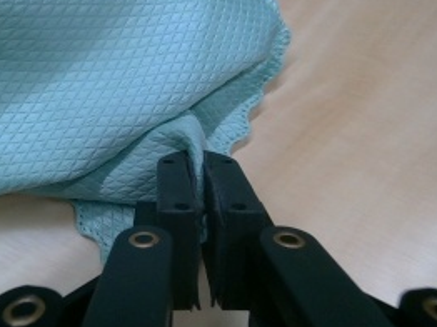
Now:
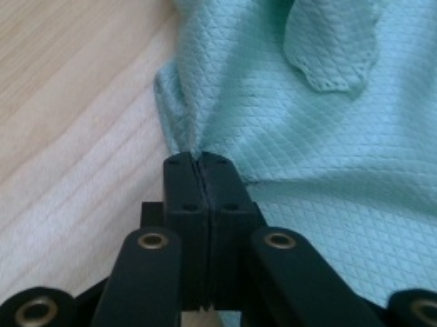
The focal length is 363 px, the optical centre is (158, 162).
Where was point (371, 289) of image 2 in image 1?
hidden
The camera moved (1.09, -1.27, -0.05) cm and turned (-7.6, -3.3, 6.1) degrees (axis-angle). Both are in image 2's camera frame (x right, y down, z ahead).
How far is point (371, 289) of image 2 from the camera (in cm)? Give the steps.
Same point in image 1: hidden, so can't triangulate
Depth: about 8.7 cm
